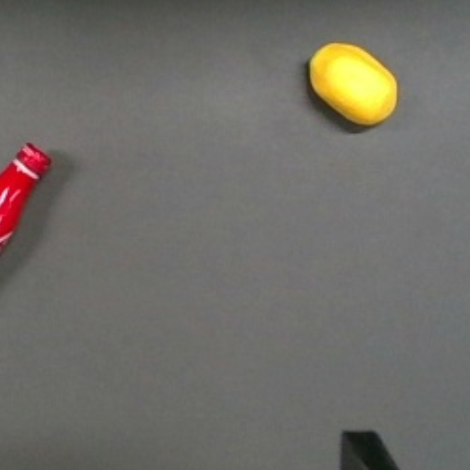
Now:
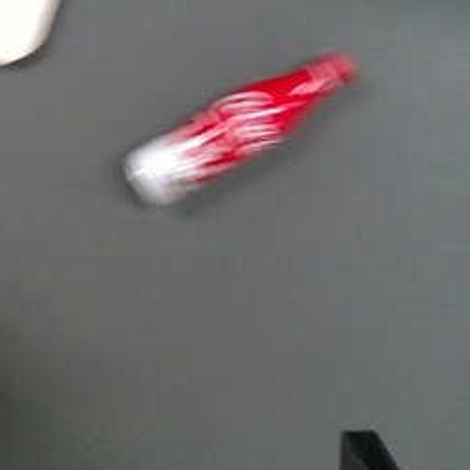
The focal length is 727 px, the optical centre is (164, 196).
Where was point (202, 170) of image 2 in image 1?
out of view
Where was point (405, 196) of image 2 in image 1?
[148, 243]
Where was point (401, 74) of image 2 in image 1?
[103, 138]
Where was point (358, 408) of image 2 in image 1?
[184, 452]
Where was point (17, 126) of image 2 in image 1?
out of view
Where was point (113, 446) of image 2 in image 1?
out of view
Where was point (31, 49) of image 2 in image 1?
out of view
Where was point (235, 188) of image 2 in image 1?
out of view
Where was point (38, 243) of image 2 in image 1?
out of view
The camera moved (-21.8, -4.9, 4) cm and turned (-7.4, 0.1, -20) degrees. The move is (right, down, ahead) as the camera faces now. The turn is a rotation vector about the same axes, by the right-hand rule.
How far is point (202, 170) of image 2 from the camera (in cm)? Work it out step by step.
In image 1: out of view, so can't triangulate
Depth by eye ≈ 58.5 cm
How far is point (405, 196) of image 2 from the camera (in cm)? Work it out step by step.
In image 1: (148, 243)
Lens distortion: small
With the camera's turn undone = (148, 243) rotated by (7.4, -0.1, 20) degrees = (148, 142)
Parallax in x = 148 - 405 = -257 px
Pixels from centre = 148 - 164 = -16 px
Depth = (focal length · move right - pixels from centre · move ahead) / parallax = (727 · (-21.8) - (-16) · 4) / (-257) = (-15848.6 - (-64)) / (-257) = -15784.6 / (-257) = 61.4 cm
